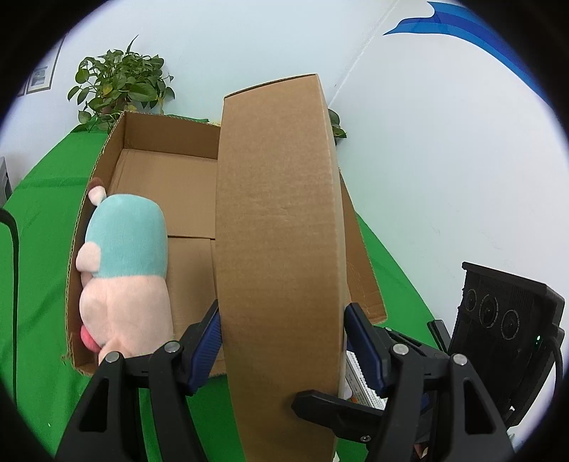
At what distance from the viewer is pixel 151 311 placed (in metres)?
0.159

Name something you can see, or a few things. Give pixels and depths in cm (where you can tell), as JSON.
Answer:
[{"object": "tall closed brown cardboard box", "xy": [281, 256], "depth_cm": 10.1}, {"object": "green cloth", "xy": [36, 249]}, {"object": "open shallow cardboard box", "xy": [167, 185], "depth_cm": 29.4}]

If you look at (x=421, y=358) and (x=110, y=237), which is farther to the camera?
(x=110, y=237)

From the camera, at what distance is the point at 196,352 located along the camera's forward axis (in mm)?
74

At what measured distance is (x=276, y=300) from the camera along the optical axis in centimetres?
10.0

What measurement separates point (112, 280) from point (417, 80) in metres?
1.181

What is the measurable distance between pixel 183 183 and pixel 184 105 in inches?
40.47

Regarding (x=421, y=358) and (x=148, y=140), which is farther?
(x=148, y=140)

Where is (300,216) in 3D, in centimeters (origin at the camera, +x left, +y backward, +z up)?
(-0.6, -10.0, 1.5)

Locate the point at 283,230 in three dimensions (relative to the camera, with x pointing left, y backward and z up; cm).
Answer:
(0.2, -10.1, 0.8)

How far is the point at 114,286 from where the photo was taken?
13.8 cm

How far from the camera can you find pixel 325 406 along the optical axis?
0.235 ft

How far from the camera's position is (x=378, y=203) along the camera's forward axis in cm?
86.8

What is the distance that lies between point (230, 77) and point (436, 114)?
1.046 metres

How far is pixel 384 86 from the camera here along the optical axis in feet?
2.650

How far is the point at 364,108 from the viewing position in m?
0.933

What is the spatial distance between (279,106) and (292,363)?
13.7 cm

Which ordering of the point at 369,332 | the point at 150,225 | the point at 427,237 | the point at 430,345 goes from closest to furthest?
the point at 369,332
the point at 150,225
the point at 430,345
the point at 427,237
